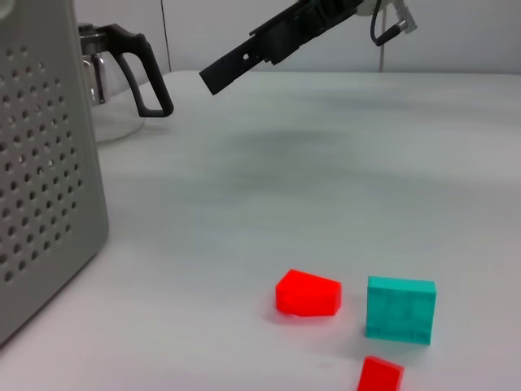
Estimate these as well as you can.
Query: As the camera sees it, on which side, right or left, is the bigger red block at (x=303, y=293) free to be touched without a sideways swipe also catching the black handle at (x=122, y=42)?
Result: right
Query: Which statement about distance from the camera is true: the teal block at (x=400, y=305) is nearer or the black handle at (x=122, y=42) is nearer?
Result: the teal block is nearer
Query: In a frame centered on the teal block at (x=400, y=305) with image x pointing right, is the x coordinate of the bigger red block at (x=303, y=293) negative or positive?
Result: negative
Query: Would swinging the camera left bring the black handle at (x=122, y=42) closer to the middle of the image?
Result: yes
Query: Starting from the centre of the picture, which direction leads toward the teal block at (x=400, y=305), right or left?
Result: right
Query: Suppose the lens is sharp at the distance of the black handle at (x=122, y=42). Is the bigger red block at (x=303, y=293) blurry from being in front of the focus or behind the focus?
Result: in front of the focus
